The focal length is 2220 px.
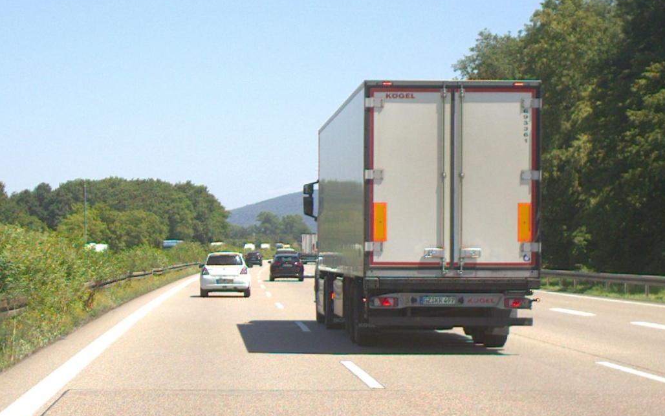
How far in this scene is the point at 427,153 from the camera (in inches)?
1242

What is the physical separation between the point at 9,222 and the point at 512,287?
9.16 metres

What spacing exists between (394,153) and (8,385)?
27.9 ft

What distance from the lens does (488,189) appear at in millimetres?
31586

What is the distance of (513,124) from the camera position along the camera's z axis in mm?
31586

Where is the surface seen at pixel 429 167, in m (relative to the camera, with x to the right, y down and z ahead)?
(1.37, -0.57, 31.52)

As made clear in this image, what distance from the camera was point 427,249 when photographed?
1241 inches

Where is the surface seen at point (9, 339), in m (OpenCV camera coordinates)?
(-4.29, 1.75, 29.28)

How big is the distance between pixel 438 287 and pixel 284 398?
9.44m

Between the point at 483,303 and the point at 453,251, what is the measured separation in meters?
0.84

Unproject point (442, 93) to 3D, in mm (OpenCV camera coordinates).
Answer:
(1548, -1605, 31480)

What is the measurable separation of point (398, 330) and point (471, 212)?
3.40 metres

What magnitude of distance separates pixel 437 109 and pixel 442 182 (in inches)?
40.7

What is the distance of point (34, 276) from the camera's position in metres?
35.9

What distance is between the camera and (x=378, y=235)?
31352mm

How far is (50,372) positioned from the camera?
88.6 ft

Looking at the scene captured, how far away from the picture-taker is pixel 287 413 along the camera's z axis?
20196 millimetres

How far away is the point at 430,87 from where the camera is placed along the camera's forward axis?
31.6m
